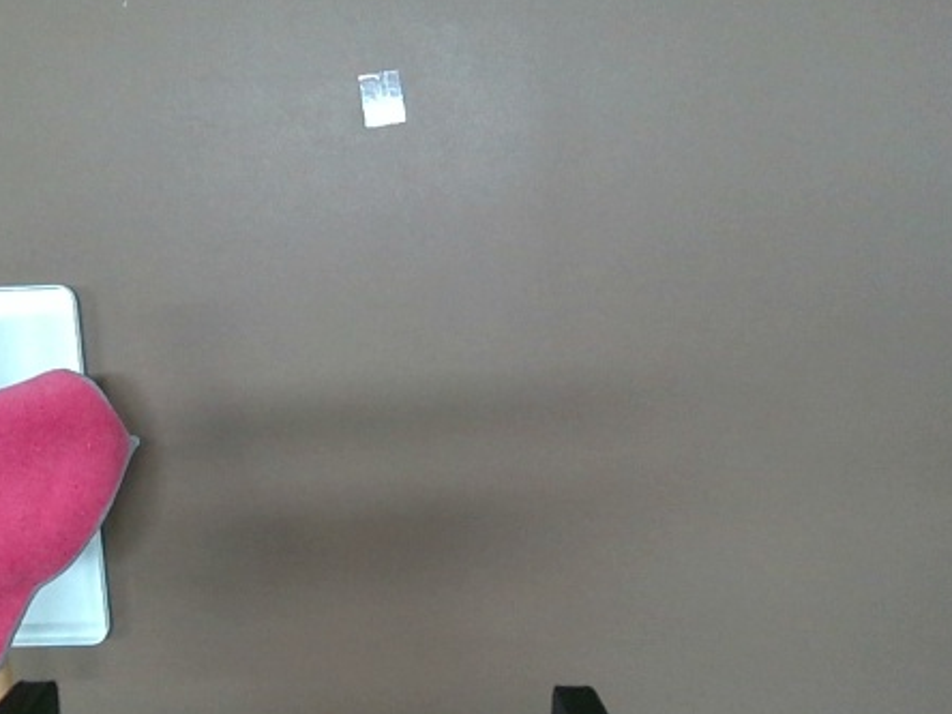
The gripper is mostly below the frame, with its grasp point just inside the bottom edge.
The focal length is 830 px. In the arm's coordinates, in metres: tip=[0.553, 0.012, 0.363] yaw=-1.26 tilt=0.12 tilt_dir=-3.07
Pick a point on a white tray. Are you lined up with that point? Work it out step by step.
White tray: pixel (24, 329)
Where the gripper would land: (362, 366)
Error right in the picture ≈ -0.211 m
Error up in the picture ≈ 0.028 m
Picture right, in the arm's axes = (cos(yaw), sin(yaw)) = (cos(-1.26), sin(-1.26)) = (0.306, -0.952)
Picture up, in the arm's axes = (-sin(yaw), cos(yaw)) = (0.952, 0.306)
Move = error right · picture right + error up · picture up = -0.211 · (0.306, -0.952) + 0.028 · (0.952, 0.306) = (-0.038, 0.209) m
New position = tip + move = (0.553, 0.012) + (-0.038, 0.209) = (0.515, 0.221) m
Length of the move = √((-0.038)² + 0.209²) = 0.212 m
Lined up (within 0.02 m)? 0.212 ≥ 0.02, so no
